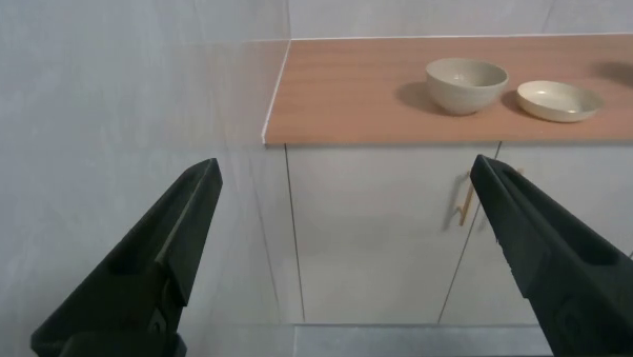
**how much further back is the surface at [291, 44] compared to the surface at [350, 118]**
About 14.7 inches further away.

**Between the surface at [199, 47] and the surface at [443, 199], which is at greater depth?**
The surface at [443, 199] is further away.

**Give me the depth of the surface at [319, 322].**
I'd estimate 38.7 inches.

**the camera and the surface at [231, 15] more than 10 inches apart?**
Yes

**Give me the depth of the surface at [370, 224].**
Depth: 29.0 inches.

